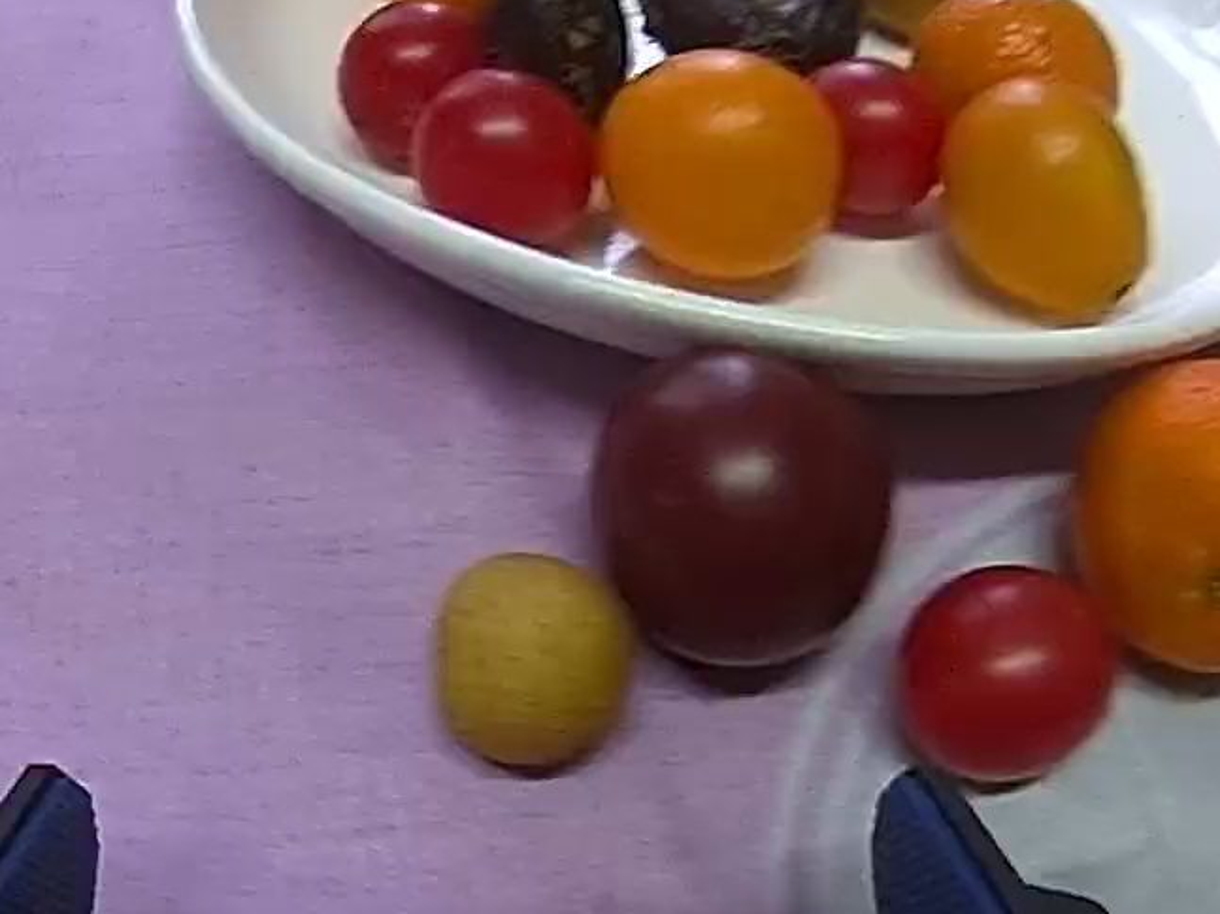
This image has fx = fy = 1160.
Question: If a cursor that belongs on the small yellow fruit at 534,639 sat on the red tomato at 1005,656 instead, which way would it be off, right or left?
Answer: Right

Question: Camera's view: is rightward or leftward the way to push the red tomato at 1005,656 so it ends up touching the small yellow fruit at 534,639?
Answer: Leftward

